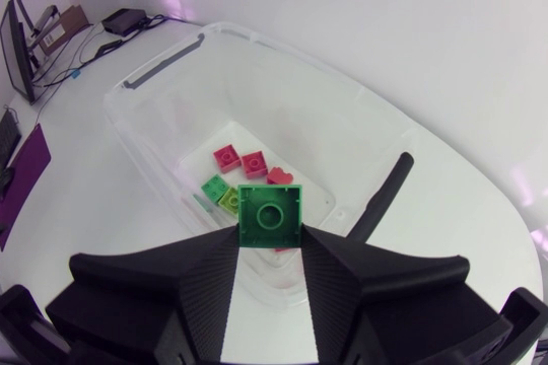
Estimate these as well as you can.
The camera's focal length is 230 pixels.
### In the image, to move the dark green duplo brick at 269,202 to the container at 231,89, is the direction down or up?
up

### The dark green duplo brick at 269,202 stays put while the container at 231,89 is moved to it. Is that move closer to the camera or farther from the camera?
closer

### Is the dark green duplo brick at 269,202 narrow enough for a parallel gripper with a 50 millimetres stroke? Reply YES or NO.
YES

